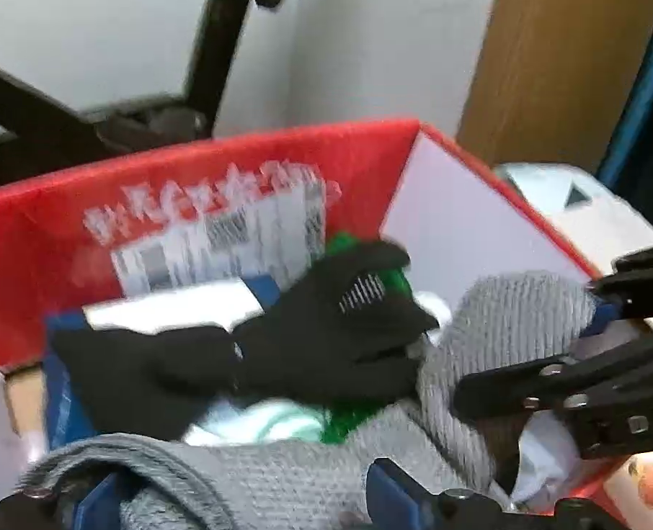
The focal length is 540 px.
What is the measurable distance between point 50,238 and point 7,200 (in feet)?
0.103

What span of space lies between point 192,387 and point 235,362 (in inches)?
0.88

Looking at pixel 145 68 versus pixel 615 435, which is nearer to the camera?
pixel 615 435

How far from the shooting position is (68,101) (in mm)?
936

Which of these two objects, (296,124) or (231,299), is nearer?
(231,299)

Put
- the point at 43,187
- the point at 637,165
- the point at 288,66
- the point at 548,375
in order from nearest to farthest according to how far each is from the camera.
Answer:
the point at 548,375 < the point at 43,187 < the point at 637,165 < the point at 288,66

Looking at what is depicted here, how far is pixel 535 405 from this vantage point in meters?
0.173

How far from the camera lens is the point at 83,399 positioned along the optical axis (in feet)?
0.645

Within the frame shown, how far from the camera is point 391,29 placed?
32.71 inches

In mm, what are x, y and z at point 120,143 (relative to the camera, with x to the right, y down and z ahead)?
(-235, -148, 588)

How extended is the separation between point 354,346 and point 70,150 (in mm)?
672

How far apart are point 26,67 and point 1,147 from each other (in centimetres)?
26.4

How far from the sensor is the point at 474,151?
727 millimetres

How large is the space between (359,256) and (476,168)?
9.6 centimetres

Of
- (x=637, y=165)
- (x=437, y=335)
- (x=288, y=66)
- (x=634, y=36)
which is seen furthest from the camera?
(x=288, y=66)

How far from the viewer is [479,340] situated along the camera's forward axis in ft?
0.695

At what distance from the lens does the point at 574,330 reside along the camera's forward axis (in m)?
0.194

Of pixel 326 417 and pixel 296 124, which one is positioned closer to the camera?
pixel 326 417

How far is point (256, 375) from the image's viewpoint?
0.233 meters

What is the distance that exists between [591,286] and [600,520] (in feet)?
0.521

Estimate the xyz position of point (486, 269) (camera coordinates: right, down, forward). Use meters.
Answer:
(0.094, 0.001, 0.306)

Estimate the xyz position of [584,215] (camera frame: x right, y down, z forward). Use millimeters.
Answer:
(289, -62, 554)

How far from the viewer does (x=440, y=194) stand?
0.329m
